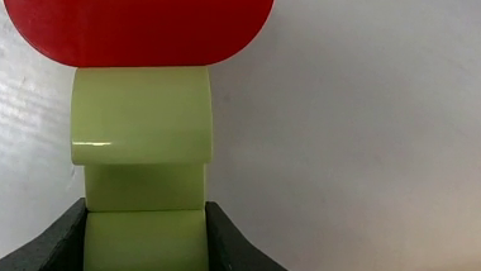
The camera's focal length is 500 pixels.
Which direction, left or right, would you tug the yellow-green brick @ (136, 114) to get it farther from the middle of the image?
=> left
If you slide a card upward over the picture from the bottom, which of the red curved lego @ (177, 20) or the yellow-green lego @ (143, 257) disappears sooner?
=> the yellow-green lego
